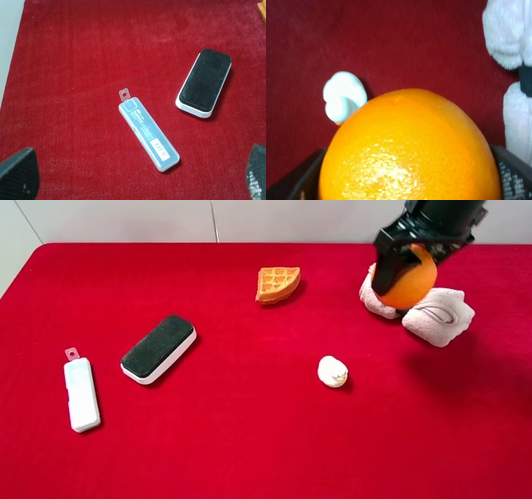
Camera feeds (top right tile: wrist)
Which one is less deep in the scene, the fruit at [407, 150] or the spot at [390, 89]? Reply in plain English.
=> Depth-wise, of the fruit at [407, 150] and the spot at [390, 89], the nearer is the fruit at [407, 150].
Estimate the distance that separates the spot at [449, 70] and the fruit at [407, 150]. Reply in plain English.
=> The spot at [449, 70] and the fruit at [407, 150] sit about 0.165 m from each other.
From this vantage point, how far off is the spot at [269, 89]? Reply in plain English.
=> The camera is separated from the spot at [269, 89] by 0.253 m.
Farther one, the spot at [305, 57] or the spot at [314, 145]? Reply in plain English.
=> When the spot at [305, 57] and the spot at [314, 145] are compared by camera distance, the farther is the spot at [314, 145].
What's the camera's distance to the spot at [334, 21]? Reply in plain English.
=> The picture puts the spot at [334, 21] at a depth of 0.220 m.
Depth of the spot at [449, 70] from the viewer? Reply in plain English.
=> The camera is separated from the spot at [449, 70] by 0.223 m.
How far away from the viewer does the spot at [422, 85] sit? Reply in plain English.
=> In this image, the depth of the spot at [422, 85] is roughly 0.230 m.
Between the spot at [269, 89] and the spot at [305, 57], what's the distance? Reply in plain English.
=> The spot at [269, 89] and the spot at [305, 57] sit about 0.065 m from each other.
